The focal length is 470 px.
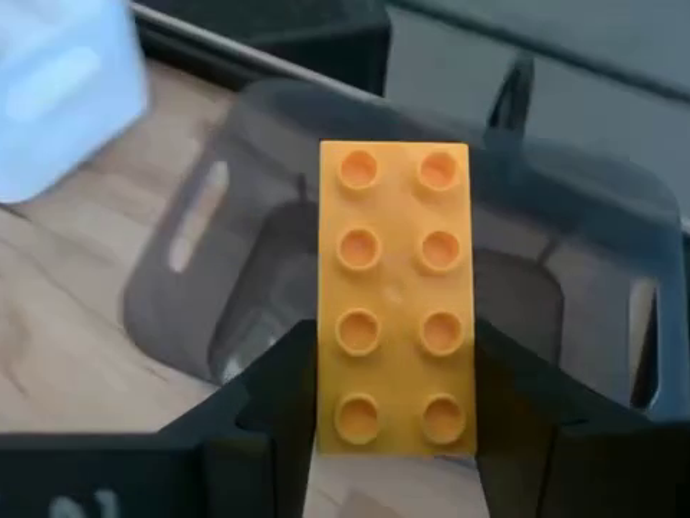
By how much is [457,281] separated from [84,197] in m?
0.263

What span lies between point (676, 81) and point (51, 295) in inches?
79.80

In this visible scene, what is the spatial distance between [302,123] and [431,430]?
0.178m

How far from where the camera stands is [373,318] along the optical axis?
0.093 metres

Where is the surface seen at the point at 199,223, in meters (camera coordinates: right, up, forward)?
(-0.086, 0.021, 0.274)

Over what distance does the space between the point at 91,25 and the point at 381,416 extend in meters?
0.262

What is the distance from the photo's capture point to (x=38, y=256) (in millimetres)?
261

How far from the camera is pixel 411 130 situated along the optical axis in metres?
0.229

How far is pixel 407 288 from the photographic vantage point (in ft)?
0.314

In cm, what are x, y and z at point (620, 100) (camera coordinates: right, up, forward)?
(93.1, 53.7, 157.7)

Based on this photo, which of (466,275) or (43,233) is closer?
(466,275)

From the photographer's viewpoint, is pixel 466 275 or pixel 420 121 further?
pixel 420 121

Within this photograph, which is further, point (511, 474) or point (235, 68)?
point (235, 68)

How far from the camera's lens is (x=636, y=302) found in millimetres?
204

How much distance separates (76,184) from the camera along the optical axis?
28.5 cm

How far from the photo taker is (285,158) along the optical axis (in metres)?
0.272

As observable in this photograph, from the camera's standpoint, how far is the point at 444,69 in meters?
1.656

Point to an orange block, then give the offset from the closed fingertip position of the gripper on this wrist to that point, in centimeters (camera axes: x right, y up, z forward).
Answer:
(394, 295), offset (0.1, 1.1, -1.4)
